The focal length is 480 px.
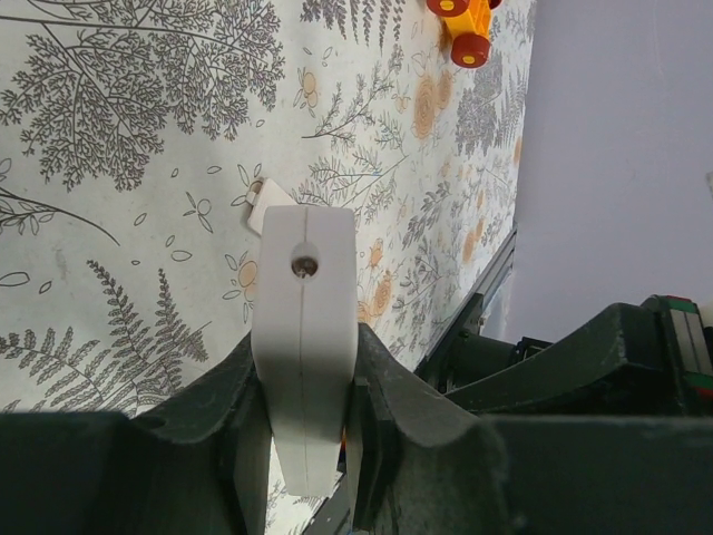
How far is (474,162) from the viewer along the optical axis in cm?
49.7

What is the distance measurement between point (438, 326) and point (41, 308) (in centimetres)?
40.6

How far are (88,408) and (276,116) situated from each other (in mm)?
138

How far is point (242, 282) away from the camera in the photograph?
210 millimetres

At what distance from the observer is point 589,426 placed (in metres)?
0.04

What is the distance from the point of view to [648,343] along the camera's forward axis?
5.17 inches

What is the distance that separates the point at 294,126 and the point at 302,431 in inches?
5.81

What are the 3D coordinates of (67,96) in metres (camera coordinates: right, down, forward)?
(-0.081, -0.048, 0.128)

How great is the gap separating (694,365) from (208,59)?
17.7cm

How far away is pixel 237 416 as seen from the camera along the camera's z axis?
0.08 m

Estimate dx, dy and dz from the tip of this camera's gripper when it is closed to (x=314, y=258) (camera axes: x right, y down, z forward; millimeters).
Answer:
(4, -22, -51)

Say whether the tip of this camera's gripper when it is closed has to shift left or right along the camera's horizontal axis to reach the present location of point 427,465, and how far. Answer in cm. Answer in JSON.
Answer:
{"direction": "right", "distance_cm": 2.0}

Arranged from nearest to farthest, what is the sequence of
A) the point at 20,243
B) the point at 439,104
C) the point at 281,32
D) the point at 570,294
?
1. the point at 20,243
2. the point at 281,32
3. the point at 439,104
4. the point at 570,294

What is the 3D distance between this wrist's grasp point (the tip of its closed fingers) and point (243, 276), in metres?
0.07

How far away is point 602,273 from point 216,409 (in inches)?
30.38

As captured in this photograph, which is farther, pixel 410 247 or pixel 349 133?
pixel 410 247

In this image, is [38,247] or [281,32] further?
[281,32]

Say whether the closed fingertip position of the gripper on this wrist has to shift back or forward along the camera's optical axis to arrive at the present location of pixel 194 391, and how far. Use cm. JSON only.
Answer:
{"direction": "back", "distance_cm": 5.9}

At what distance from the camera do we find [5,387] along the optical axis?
12.6cm

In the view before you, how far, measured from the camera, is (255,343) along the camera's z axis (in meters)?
0.09

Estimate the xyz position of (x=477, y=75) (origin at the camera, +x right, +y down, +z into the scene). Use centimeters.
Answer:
(11.2, -18.0, 45.7)

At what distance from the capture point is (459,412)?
8.3 cm

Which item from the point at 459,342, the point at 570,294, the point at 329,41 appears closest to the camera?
the point at 329,41

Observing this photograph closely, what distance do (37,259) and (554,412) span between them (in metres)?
0.16

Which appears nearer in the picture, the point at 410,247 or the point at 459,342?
the point at 410,247

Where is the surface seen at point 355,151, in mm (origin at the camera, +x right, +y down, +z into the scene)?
(-1, -67, 278)

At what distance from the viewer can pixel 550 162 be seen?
70.8 centimetres
